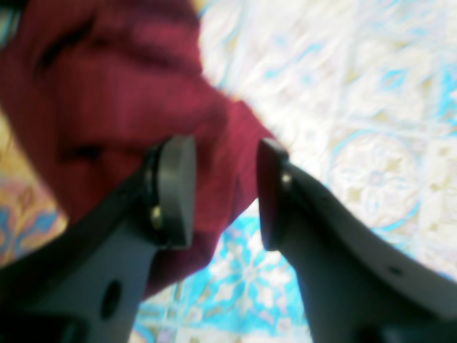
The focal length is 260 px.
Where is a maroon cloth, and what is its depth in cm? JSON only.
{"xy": [94, 81], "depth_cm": 19.8}
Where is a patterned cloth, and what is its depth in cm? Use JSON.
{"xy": [380, 81], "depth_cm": 23.5}
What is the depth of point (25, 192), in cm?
20.3
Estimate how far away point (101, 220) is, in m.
0.072
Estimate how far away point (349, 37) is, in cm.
23.7
